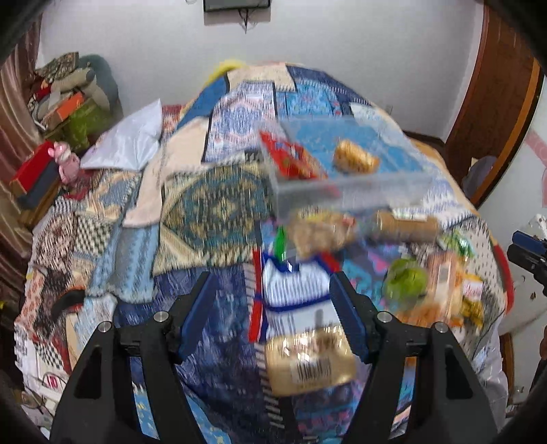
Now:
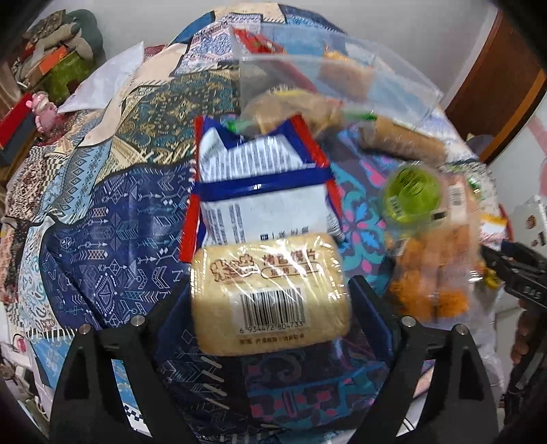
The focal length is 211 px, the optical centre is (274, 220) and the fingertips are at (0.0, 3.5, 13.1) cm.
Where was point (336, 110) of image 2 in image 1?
[351, 229]
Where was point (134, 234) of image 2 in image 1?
[206, 320]
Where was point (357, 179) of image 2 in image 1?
[365, 270]
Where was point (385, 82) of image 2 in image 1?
[389, 174]
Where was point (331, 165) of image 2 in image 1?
[347, 262]
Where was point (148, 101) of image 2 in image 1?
[189, 196]
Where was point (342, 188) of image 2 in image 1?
[354, 280]
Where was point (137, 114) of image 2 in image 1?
[183, 210]
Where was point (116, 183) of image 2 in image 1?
[183, 280]
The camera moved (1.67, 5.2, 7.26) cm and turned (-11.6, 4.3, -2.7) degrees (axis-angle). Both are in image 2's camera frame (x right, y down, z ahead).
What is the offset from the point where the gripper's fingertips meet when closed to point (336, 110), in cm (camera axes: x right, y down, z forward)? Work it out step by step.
In image 1: (351, 229)
Lens distortion: too large to triangulate
Estimated depth ~ 13.8 cm
Right of the camera ~ 4.7 cm
Down from the camera ~ -8.3 cm
From the fingertips = (right, down, depth) - fingertips = (4.7, -8.3, 13.8) - (0.0, 3.5, 13.1) = (4.7, -11.8, 0.7) cm
Between the fingers? no
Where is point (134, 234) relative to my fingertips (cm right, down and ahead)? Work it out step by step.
In image 1: (206, 320)
Lens distortion: too large to triangulate
Estimated depth ~ 13.8 cm
Right of the camera ~ -10.9 cm
Down from the camera ~ 1.1 cm
From the fingertips = (right, down, depth) - fingertips = (-10.9, 1.1, 13.8) - (0.0, 3.5, 13.1) = (-10.9, -2.4, 0.7) cm
Between the fingers? no
